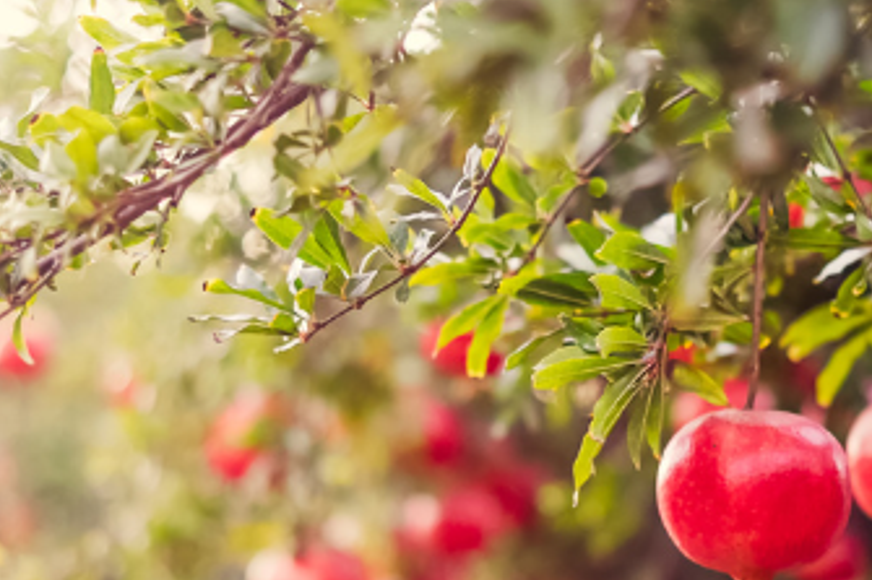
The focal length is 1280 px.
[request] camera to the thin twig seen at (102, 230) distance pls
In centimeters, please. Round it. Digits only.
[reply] 55
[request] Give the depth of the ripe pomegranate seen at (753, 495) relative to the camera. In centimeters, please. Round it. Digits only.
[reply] 58
